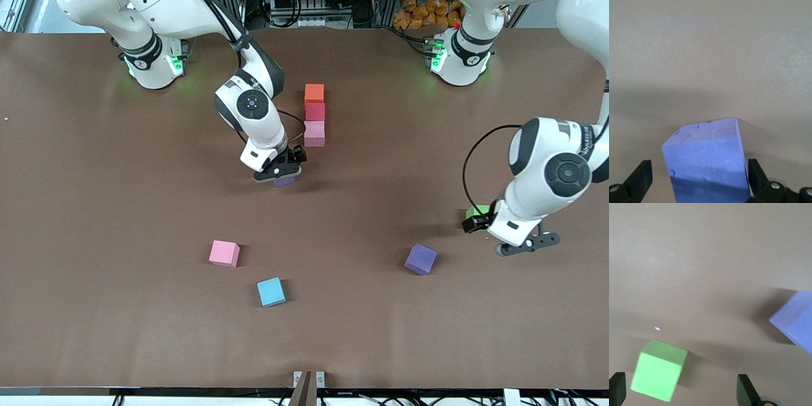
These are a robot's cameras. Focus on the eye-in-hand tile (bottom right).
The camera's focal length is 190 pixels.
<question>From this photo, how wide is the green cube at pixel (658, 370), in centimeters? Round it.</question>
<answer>roughly 6 centimeters</answer>
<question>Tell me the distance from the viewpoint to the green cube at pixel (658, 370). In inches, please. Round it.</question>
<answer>roughly 10 inches</answer>
